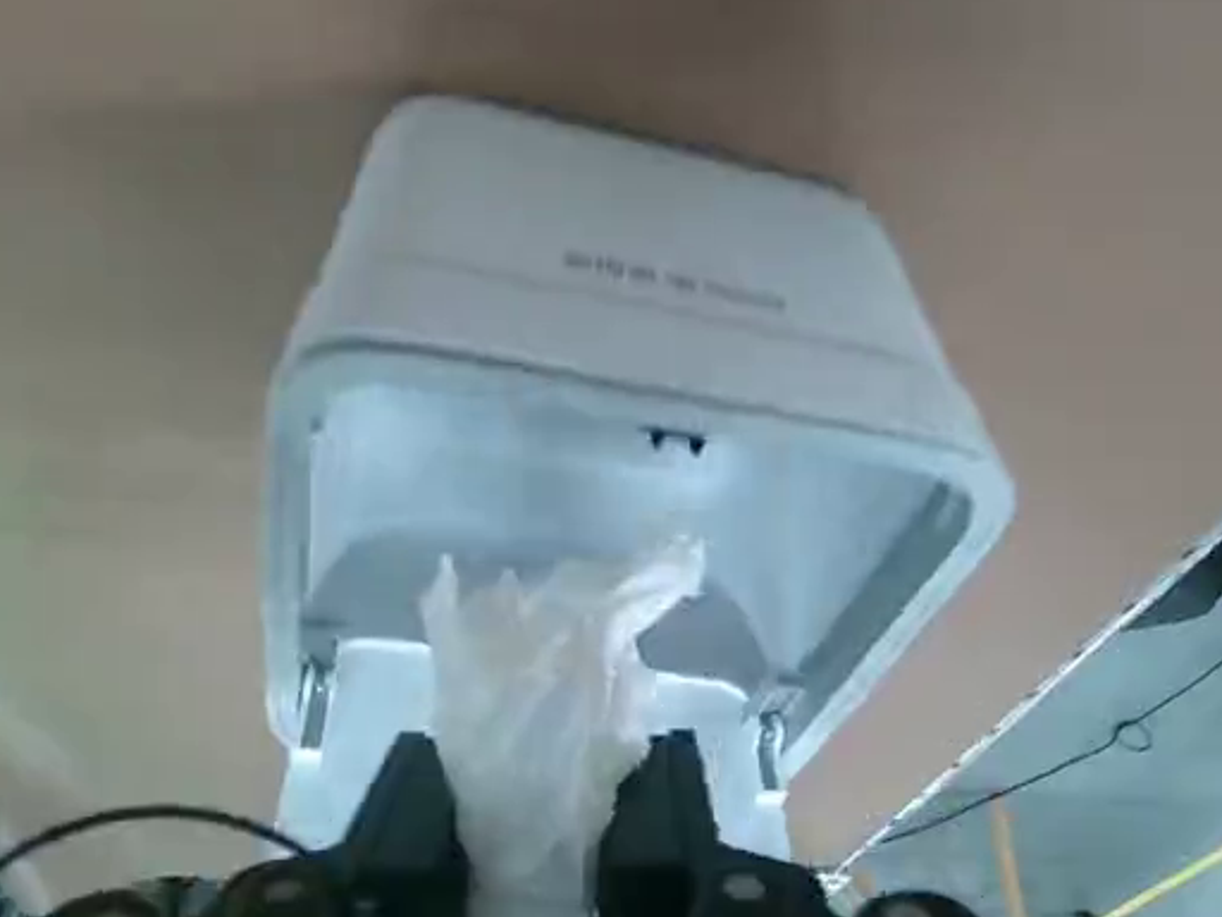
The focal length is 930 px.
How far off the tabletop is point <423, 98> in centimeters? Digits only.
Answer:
0.0
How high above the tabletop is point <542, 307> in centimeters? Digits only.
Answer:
9.5
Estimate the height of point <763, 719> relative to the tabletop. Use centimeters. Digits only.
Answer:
10.2
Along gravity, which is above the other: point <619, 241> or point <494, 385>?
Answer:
point <494, 385>
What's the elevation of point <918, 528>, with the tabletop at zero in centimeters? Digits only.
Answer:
10.0
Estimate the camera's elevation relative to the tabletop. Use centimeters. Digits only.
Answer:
24.3
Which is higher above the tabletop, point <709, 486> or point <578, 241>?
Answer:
point <578, 241>
